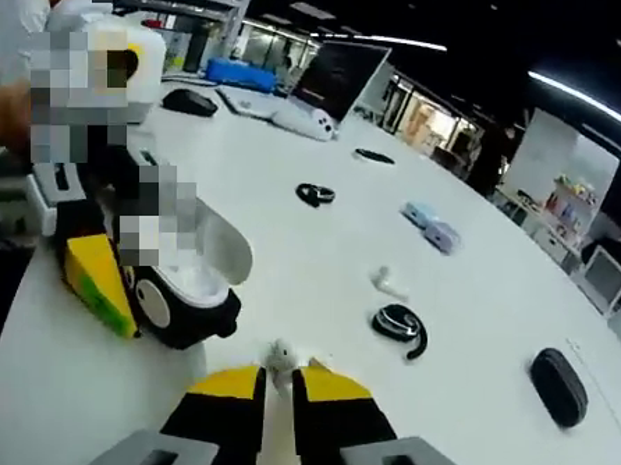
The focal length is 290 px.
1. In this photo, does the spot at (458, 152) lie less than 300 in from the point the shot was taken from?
yes
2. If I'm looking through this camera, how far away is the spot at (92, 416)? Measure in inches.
The spot at (92, 416) sits about 2.8 in away.
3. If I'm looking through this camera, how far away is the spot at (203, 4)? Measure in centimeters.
It's roughly 158.7 cm from the lens.
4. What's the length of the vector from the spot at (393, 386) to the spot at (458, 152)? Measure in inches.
The distance is about 234.9 in.
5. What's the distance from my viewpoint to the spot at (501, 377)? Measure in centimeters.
The depth is 18.0 cm.
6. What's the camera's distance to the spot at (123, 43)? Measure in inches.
I'd say 4.3 in.
